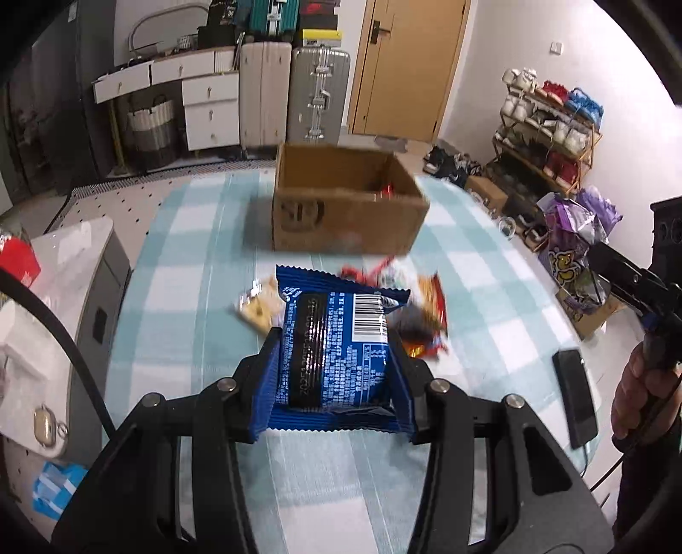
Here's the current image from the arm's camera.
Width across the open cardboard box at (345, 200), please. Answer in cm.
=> approx. 23.4 cm
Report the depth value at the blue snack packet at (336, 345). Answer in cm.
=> approx. 10.8 cm
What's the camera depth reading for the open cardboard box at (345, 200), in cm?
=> approx. 36.6 cm
